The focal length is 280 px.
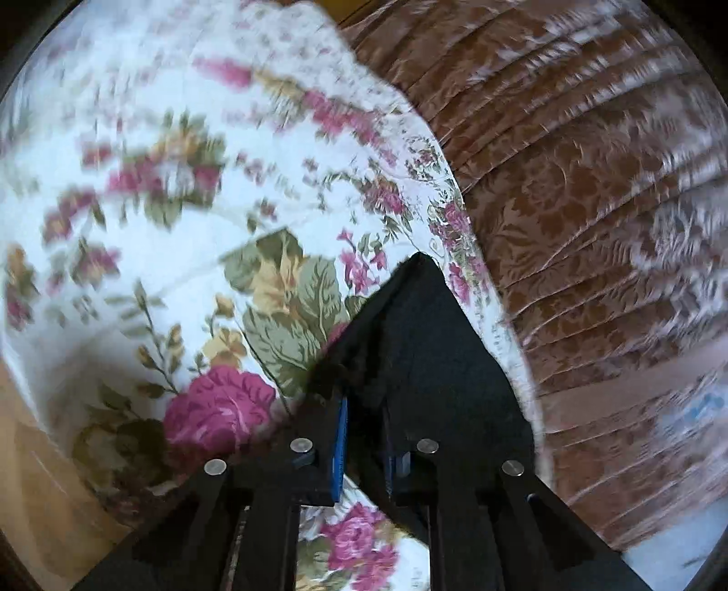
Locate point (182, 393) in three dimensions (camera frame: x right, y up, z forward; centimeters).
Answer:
(-6.5, -2.9, 8.4)

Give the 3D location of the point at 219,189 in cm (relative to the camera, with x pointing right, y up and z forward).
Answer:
(-7.1, 6.2, 11.5)

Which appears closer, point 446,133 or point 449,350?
point 449,350

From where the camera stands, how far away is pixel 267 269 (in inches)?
5.15

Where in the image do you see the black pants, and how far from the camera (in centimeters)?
[422,345], 22.2 centimeters

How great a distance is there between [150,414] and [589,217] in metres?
0.59

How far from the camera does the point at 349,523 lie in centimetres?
12.0

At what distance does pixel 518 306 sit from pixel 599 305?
7.72 inches

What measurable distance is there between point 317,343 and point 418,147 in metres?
0.42

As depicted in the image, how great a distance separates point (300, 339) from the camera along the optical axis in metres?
0.14

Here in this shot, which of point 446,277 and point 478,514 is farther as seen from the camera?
point 446,277

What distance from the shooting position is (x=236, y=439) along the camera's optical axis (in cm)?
9.5

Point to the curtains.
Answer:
(591, 204)

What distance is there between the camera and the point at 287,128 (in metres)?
0.17

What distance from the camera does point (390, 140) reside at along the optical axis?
0.34m

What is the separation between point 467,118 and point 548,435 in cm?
87.3

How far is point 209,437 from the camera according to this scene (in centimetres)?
8.7

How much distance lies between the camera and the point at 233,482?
0.06 m
